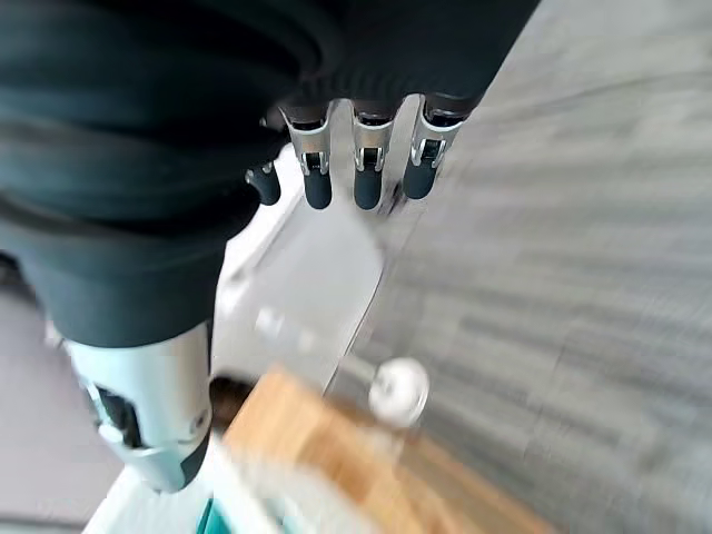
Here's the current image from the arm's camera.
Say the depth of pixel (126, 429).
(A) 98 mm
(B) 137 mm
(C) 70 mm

C

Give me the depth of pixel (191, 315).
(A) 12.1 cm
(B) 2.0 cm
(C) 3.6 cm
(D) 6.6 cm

D

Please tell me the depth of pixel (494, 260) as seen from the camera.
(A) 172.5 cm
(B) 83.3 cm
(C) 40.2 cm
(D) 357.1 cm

B

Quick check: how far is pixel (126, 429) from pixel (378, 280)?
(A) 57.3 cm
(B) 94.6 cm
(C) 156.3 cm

B

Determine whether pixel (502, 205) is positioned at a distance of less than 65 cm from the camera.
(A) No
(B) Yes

A

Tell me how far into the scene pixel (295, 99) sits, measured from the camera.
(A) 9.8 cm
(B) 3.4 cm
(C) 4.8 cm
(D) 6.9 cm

D

